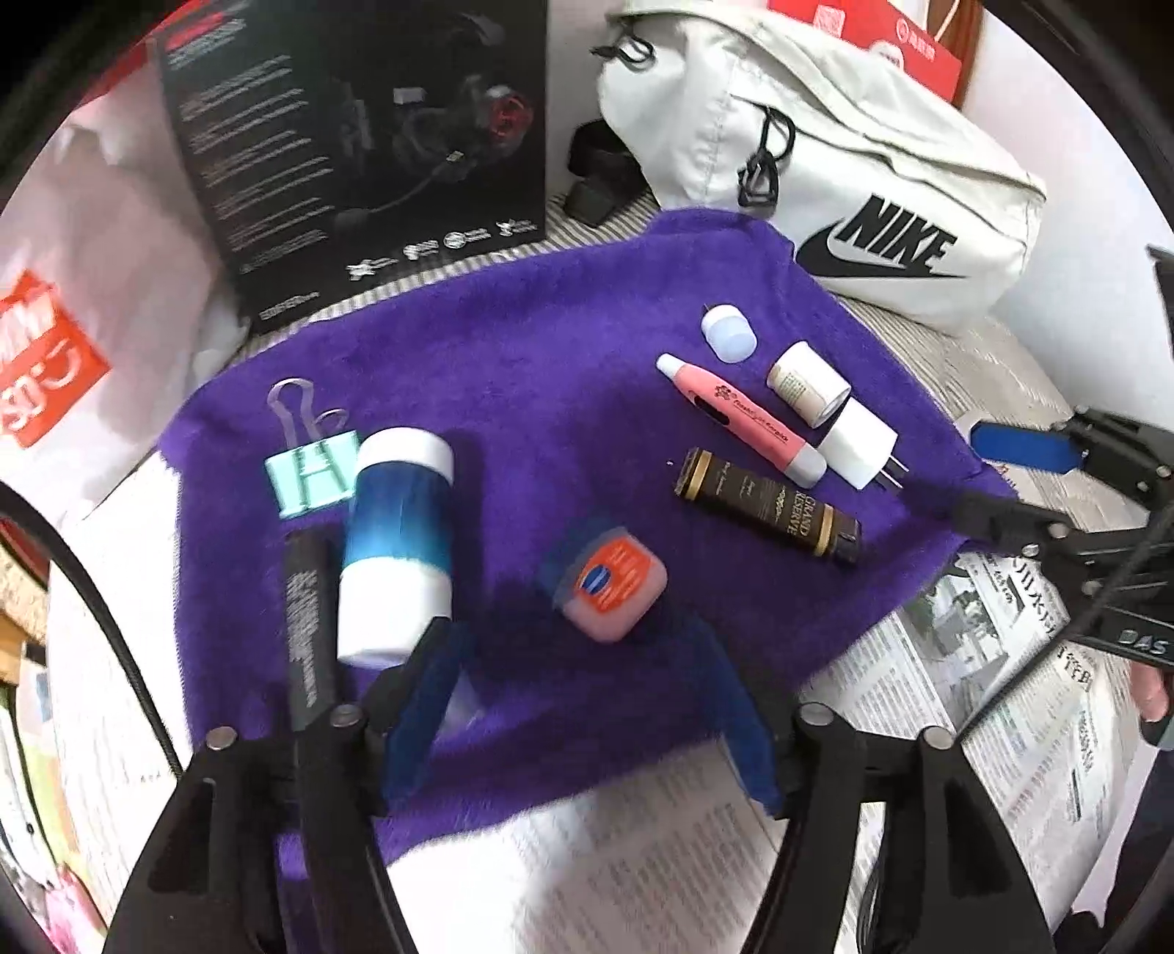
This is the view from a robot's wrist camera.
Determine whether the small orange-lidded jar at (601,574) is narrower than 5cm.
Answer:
yes
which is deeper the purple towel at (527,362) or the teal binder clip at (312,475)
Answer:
the purple towel
